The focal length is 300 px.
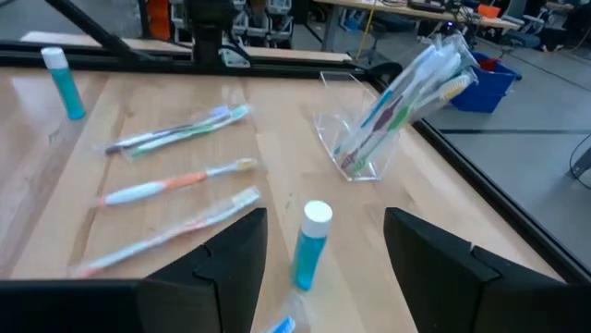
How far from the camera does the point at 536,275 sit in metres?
0.06

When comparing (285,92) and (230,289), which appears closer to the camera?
(230,289)

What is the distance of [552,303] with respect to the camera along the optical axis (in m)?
0.04

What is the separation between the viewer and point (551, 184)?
2.06 m

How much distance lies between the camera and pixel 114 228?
0.29m

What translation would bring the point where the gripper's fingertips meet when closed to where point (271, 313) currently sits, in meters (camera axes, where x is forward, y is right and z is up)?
(0.146, -0.032, -0.106)

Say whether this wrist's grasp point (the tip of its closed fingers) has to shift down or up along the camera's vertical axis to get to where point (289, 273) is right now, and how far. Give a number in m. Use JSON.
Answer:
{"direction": "down", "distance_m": 0.083}

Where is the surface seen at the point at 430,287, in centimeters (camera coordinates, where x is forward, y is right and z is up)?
(7.6, 3.4, -3.0)

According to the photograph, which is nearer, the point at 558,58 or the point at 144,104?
the point at 144,104

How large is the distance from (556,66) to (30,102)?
621.7cm

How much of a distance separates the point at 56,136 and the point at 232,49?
354 millimetres

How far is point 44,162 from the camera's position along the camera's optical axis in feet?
1.14

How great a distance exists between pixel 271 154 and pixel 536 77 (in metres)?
5.02

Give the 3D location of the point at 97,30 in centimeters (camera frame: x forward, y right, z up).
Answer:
(50.1, -33.8, 23.3)

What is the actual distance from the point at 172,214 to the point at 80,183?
11.3 centimetres

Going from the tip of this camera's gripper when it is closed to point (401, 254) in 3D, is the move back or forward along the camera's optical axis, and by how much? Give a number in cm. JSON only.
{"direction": "back", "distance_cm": 1.7}

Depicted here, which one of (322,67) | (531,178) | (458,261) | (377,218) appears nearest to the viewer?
(458,261)

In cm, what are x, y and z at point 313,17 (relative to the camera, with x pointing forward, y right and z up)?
(341.3, 19.2, 173.3)

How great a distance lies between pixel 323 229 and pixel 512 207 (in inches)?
12.21

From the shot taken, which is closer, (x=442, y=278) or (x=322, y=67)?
(x=442, y=278)

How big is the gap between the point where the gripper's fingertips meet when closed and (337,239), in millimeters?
230

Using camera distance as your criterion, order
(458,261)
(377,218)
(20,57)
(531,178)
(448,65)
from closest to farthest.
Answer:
(458,261)
(448,65)
(377,218)
(20,57)
(531,178)

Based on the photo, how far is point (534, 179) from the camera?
2.06 metres

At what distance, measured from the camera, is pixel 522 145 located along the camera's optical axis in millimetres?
2443

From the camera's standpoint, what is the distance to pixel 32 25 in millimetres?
2566

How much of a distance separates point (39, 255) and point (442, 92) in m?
0.43

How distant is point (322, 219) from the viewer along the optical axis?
22.7cm
